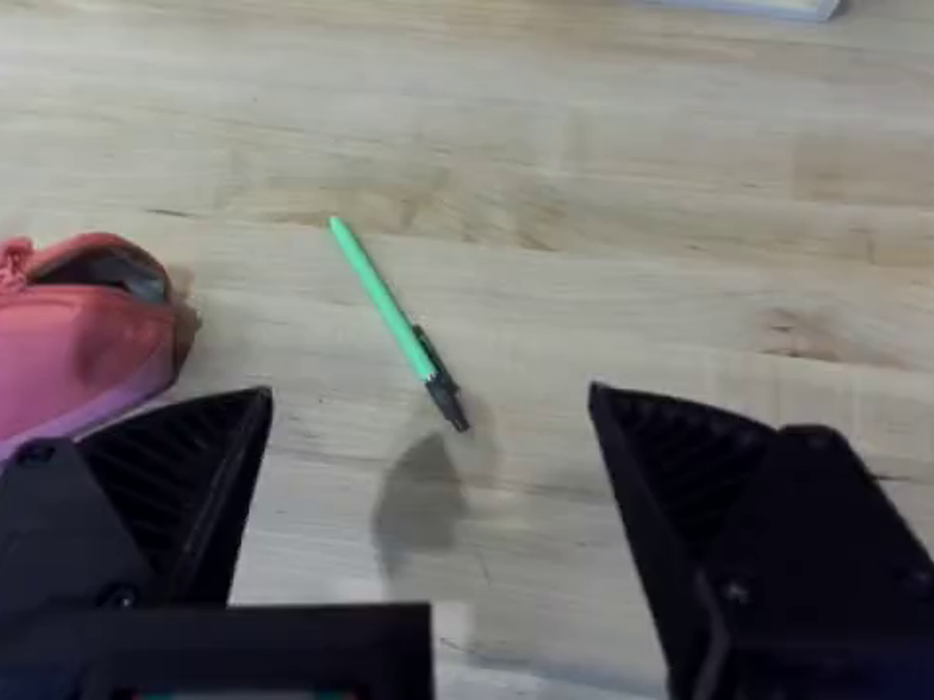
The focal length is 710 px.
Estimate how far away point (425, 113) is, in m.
0.434
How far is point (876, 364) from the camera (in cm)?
37.2
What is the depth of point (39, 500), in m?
0.127
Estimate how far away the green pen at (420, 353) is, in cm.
41.2
